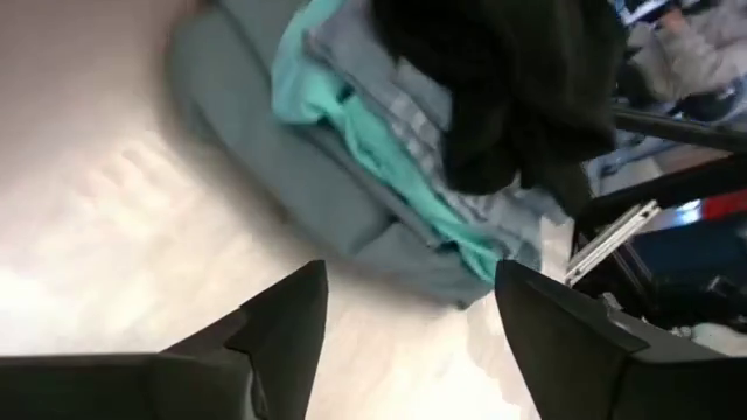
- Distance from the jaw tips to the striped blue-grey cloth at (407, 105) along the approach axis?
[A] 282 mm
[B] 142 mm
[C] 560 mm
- B
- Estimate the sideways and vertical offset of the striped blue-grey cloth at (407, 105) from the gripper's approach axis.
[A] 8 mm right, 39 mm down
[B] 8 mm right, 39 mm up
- B
